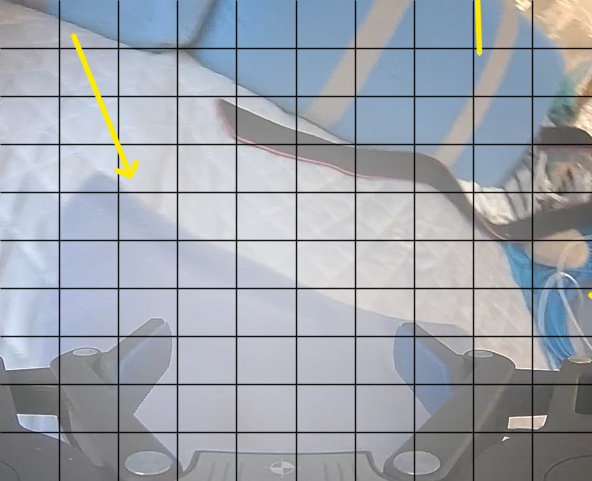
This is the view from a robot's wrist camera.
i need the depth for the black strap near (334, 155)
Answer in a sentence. The z-distance from the camera to the black strap near (334, 155) is 0.574 m.
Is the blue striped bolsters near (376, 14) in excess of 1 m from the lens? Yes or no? No.
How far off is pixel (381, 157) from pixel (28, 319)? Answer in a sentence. Pixel (28, 319) and pixel (381, 157) sit about 0.497 m from each other.
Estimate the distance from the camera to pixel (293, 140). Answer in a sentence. The distance between the camera and pixel (293, 140) comes out to 0.539 m.
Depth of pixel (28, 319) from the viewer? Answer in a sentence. Pixel (28, 319) appears at a camera distance of 0.229 m.
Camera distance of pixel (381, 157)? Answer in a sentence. The z-distance from the camera to pixel (381, 157) is 0.613 m.
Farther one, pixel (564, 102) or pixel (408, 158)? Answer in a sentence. Of pixel (564, 102) and pixel (408, 158), the camera is farther from pixel (564, 102).
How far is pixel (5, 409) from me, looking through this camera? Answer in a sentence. From where the picture was taken, pixel (5, 409) is about 0.067 m away.
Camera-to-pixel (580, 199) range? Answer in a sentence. From the viewpoint of this photo, pixel (580, 199) is 0.715 m away.
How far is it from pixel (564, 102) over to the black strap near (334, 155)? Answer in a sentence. From pixel (564, 102) to the black strap near (334, 155) it is 0.520 m.
